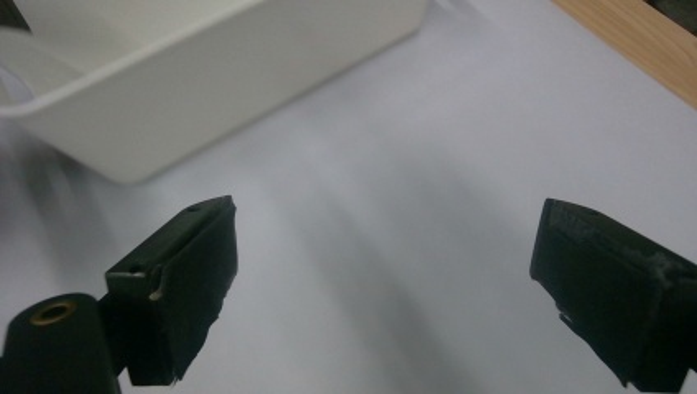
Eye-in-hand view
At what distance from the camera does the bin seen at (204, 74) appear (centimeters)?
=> 19.6 cm
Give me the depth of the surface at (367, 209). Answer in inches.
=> 9.3 in
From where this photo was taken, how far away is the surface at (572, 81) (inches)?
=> 11.0 in
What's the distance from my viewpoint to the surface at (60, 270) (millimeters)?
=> 221 mm
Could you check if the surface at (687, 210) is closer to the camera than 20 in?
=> yes
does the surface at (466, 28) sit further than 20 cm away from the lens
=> yes
